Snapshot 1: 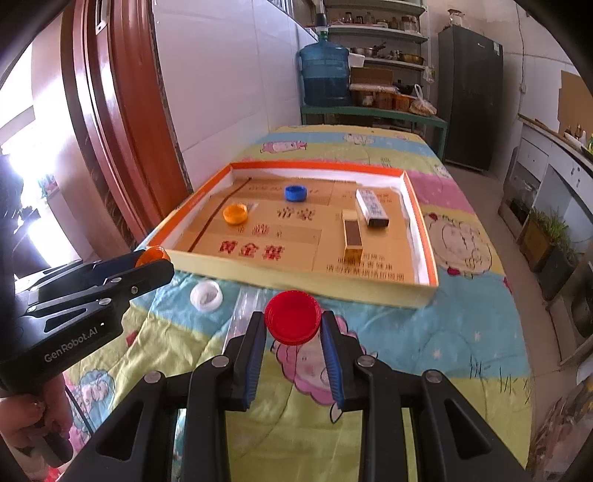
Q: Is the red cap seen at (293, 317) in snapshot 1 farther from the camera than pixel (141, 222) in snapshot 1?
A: no
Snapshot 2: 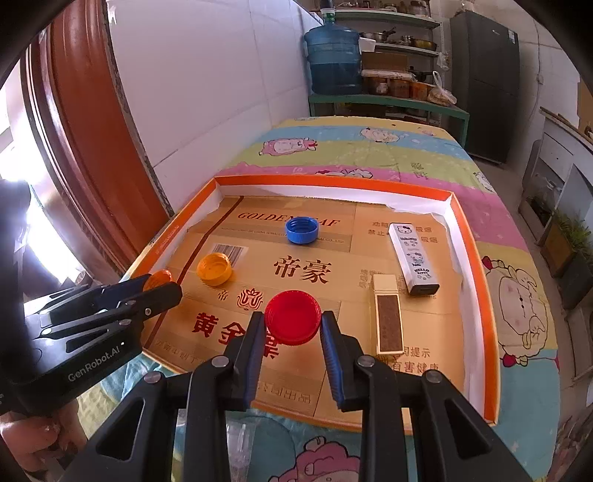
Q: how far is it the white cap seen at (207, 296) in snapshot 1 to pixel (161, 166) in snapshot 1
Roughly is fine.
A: 26 centimetres
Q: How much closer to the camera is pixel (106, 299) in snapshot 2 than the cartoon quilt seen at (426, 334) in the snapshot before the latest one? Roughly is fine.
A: 3 centimetres
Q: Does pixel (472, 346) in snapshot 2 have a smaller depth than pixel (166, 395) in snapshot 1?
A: no
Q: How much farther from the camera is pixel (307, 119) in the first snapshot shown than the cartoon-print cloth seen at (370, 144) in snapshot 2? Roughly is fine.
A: 73 centimetres
